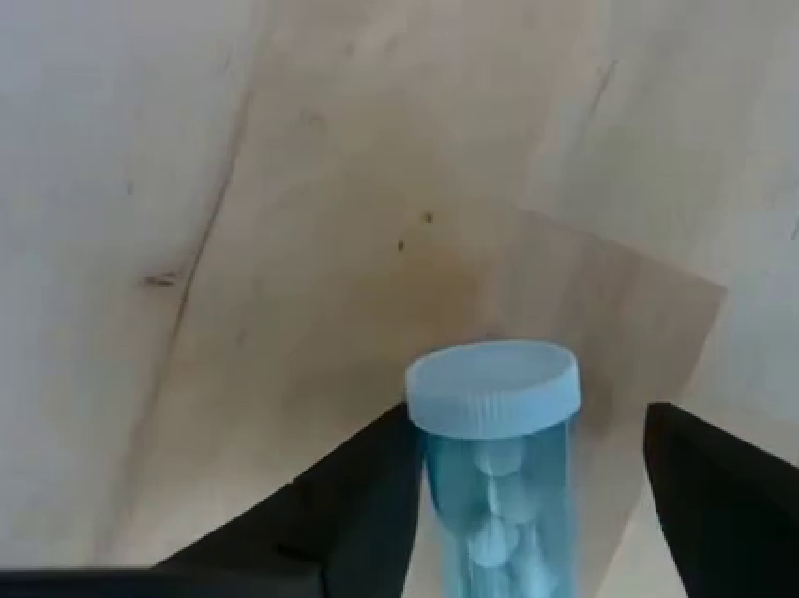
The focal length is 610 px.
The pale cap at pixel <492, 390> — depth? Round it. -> 0.09 m.
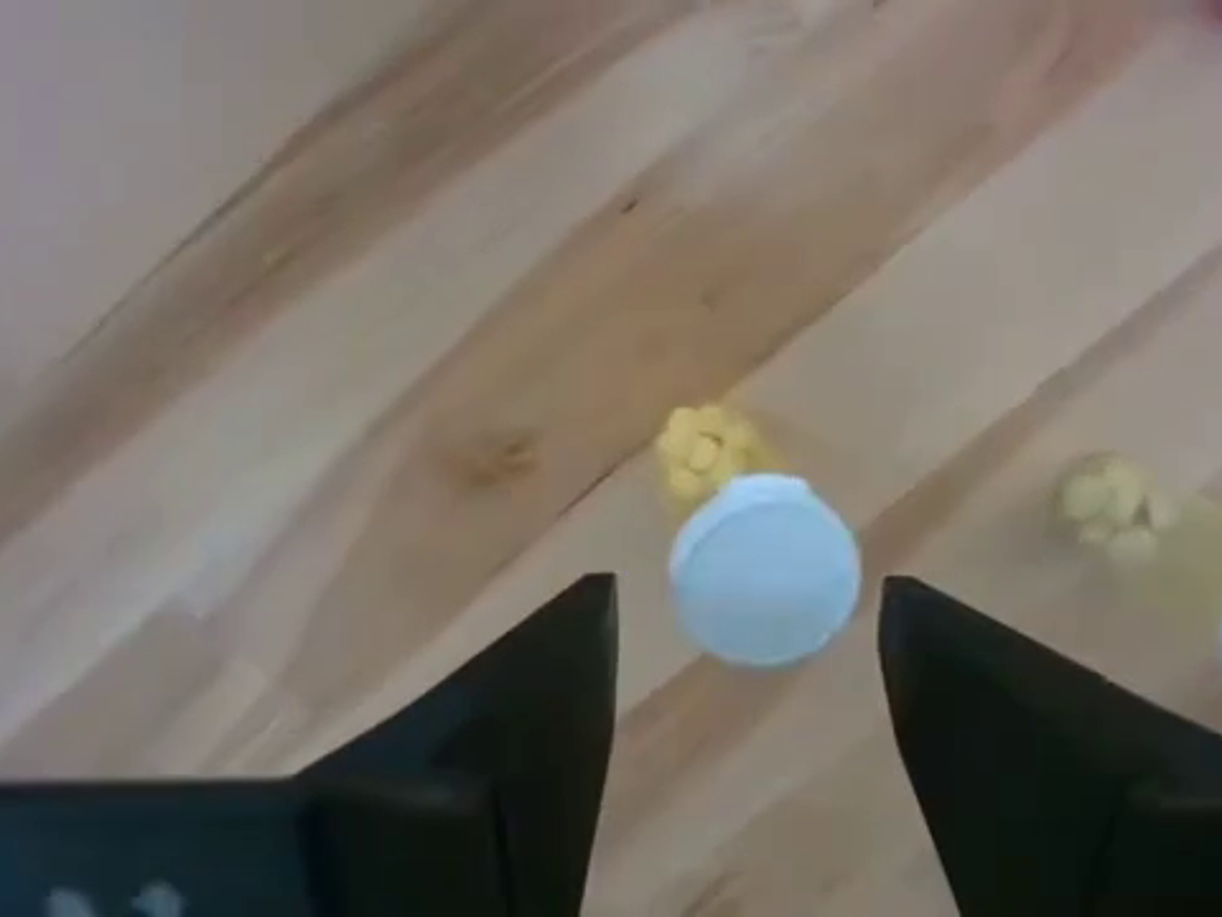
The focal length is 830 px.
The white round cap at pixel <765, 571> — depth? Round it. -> 0.11 m.
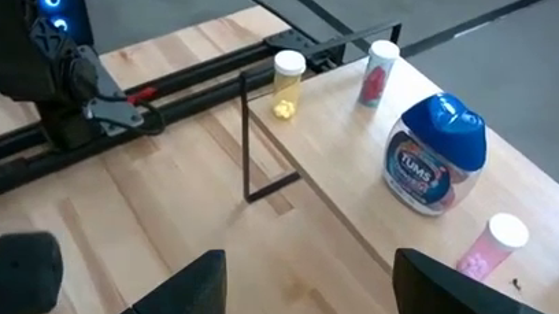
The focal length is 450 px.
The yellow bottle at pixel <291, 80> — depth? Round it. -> 0.39 m.
